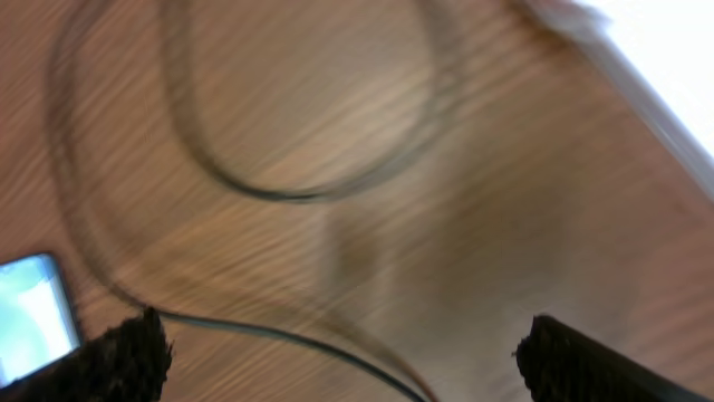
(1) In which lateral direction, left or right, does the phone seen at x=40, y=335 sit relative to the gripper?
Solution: Going by the photo, left.
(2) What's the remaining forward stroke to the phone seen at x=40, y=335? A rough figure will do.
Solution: Still 4 in.
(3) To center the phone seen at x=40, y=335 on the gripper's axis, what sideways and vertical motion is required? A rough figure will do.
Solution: It's 8 in to the left and 4 in down.
